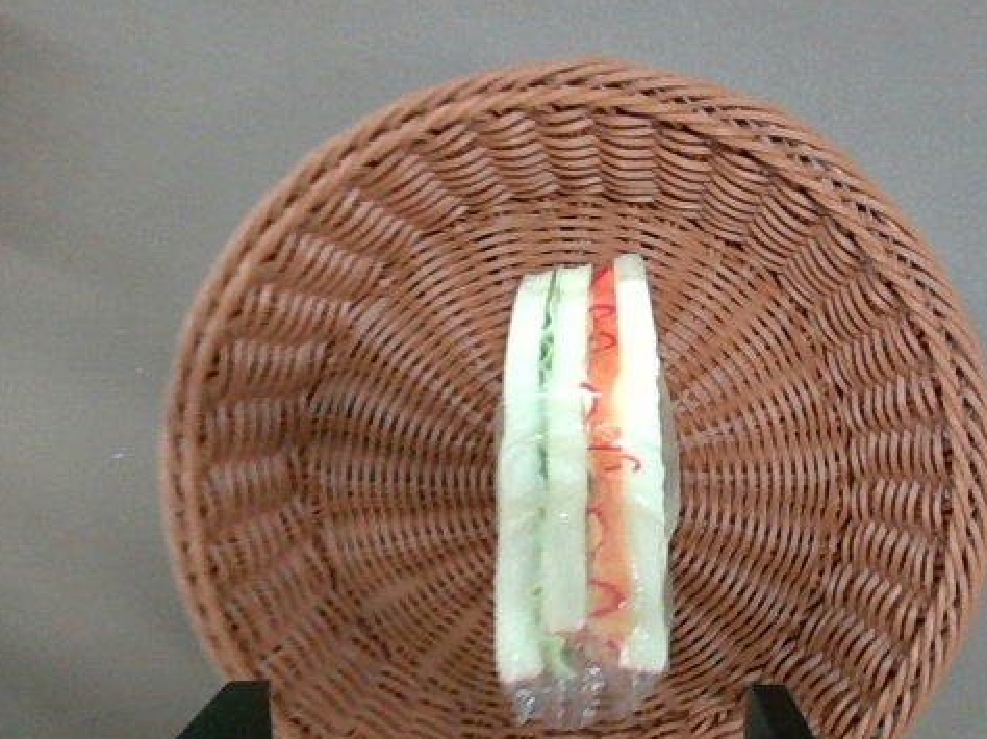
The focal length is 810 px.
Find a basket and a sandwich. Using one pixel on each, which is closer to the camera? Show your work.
Basket: pixel (340, 450), depth ~ 32.6 cm
Sandwich: pixel (584, 500), depth ~ 23.1 cm
Compare the depths: 23.1 < 32.6
Closer to the camera: sandwich
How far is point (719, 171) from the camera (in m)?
0.279
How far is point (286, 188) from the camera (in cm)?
26.9
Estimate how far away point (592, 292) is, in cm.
28.1
